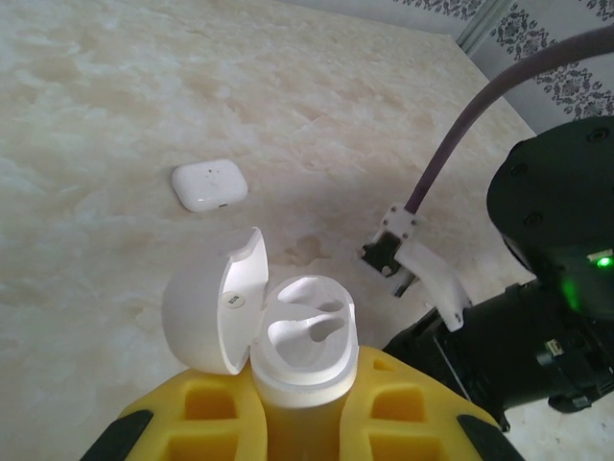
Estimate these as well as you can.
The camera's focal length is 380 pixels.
Operator: Which one is less deep in the scene, pixel (137, 181) or pixel (563, 359)? Format: JSON
Robot: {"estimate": "pixel (563, 359)"}
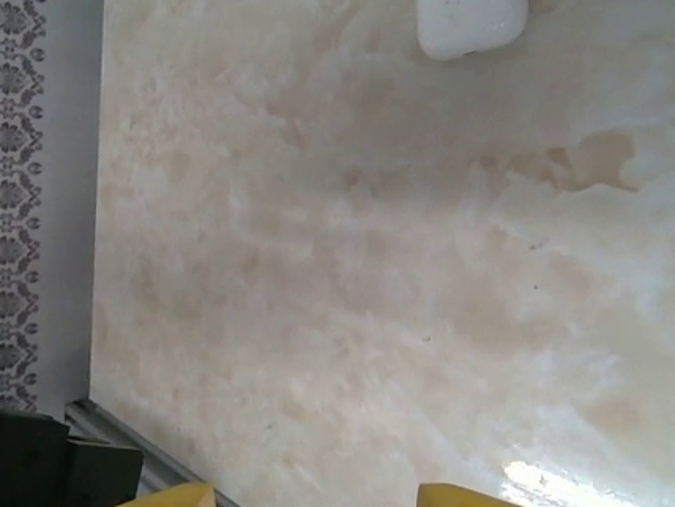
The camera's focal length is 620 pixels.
Operator: Which one is less deep in the scene, pixel (505, 256) or pixel (377, 5)? Format: JSON
Robot: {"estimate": "pixel (505, 256)"}
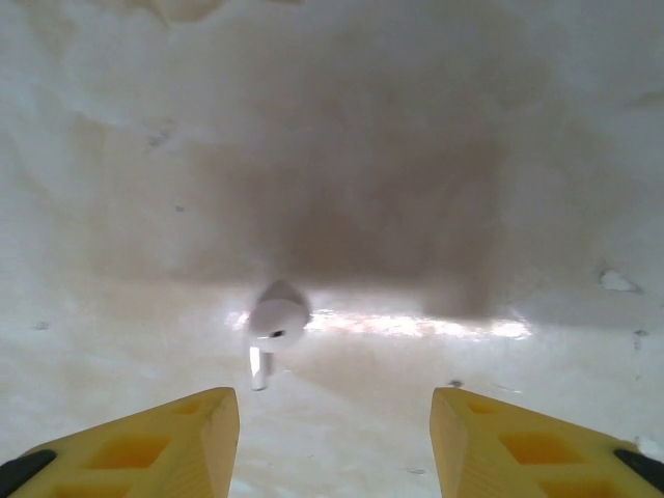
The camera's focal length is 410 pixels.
Operator: Which one is less deep in the scene, pixel (27, 287) or pixel (347, 258)? Format: JSON
Robot: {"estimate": "pixel (347, 258)"}
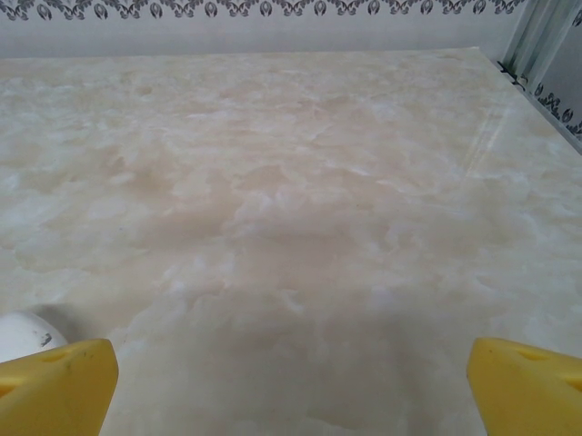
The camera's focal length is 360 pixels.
Operator: Which one is less deep in the scene, pixel (55, 274) or pixel (512, 34)? Format: JSON
Robot: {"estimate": "pixel (55, 274)"}
